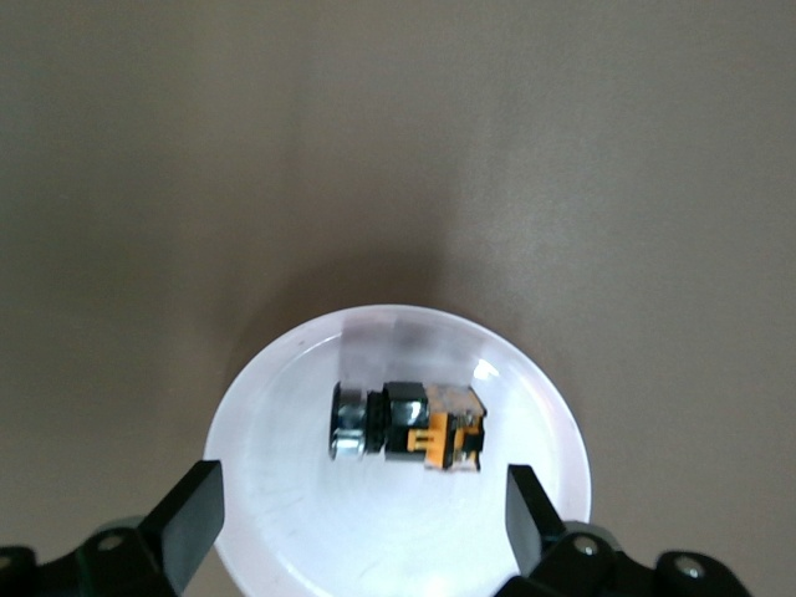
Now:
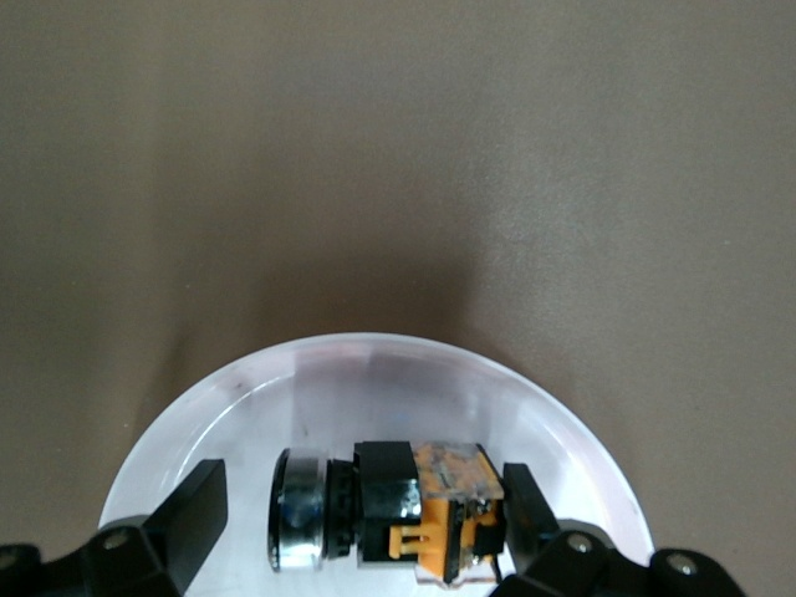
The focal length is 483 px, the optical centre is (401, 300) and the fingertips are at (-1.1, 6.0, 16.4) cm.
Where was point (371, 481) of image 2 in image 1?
[397, 403]
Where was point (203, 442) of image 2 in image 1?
[277, 381]
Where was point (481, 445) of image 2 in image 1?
[471, 387]
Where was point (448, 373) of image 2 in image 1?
[448, 334]
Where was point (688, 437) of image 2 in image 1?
[617, 382]
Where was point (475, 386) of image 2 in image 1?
[467, 343]
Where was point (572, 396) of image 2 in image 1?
[535, 352]
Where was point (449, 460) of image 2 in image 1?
[449, 394]
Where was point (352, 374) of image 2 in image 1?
[382, 334]
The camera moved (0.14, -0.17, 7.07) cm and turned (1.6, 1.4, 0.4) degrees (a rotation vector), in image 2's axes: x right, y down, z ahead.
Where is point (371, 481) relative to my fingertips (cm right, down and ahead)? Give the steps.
In image 1: (397, 403)
Lens distortion: small
With the camera's turn undone = (397, 403) rotated by (-1.6, -1.4, -0.4) degrees = (386, 417)
Shift in y = 417 − 481 = -64 px
Pixels from centre = 417 − 300 = 117 px
Depth = (focal length × move down − pixels from centre × move ahead) / shift = (483 × (-0.17) − 117 × 7.07) / (-64) = (-82.11 − 827.19) / (-64) = -909.3 / (-64) = 14.2 cm
Right of the camera = (x − centre x) × depth / focal length = (371 − 401) × 14.2 / 483 = -0.9 cm
Down from the camera = (y − centre y) × depth / focal length = (481 − 300) × 14.2 / 483 = 5.3 cm
From the fingertips = (right, down, depth) − fingertips = (-0.9, 5.3, 14.2) − (-1.1, 6.0, 16.4) = (0.2, -0.7, -2.2) cm
Between the fingers? yes
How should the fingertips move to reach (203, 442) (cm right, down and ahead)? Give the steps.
In image 1: (277, 381)
Lens distortion: small
With the camera's turn undone = (277, 381) rotated by (-1.6, -1.4, -0.4) degrees = (264, 396)
Shift in x = 264 − 203 = 61 px
Pixels from centre = 264 − 401 = -137 px
Depth = (focal length × move right − pixels from centre × move ahead) / shift = (483 × 0.14 − (-137) × 7.07) / 61 = (67.62 − (-968.59)) / 61 = 1036.21 / 61 = 17.0 cm
Right of the camera = (x − centre x) × depth / focal length = (203 − 401) × 17.0 / 483 = -7.0 cm
Down from the camera = (y − centre y) × depth / focal length = (442 − 300) × 17.0 / 483 = 5.0 cm
From the fingertips = (right, down, depth) − fingertips = (-7.0, 5.0, 17.0) − (-1.1, 6.0, 16.4) = (-5.9, -1.0, 0.6) cm
Between the fingers? no
